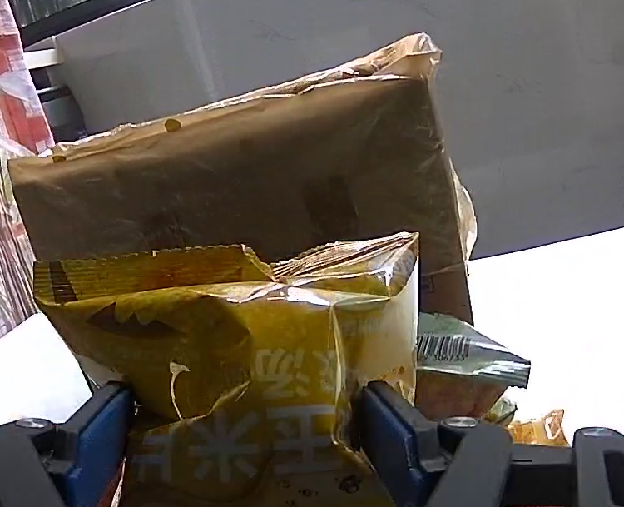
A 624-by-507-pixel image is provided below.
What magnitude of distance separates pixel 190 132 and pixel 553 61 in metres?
1.438

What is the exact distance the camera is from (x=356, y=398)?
0.123 meters

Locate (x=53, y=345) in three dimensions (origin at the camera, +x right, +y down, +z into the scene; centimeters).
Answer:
(-30.8, 11.2, 69.7)

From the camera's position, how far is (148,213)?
1.255 feet

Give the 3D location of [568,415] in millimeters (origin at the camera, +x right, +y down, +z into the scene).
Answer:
(162, 100, 356)

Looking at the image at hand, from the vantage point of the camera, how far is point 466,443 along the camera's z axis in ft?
0.299

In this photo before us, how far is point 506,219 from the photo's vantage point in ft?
5.533

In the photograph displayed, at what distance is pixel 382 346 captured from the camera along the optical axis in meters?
0.131

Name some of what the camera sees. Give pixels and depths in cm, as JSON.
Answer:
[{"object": "wrinkled yellow snack bag", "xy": [248, 350], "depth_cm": 11.2}, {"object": "green packet", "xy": [468, 359], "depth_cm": 25.4}, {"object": "blocky brown cardboard box", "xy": [248, 185], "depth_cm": 36.0}]

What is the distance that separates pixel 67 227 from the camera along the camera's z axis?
40.1 centimetres

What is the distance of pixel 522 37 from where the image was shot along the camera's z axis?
1505 millimetres

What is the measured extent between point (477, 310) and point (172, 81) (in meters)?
1.311

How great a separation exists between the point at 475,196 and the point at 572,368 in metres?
1.318

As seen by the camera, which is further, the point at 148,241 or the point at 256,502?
the point at 148,241

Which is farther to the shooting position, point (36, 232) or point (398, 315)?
point (36, 232)

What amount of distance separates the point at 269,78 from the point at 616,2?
0.978 metres

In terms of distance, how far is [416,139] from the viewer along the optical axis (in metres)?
0.335

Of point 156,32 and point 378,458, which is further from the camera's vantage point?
point 156,32
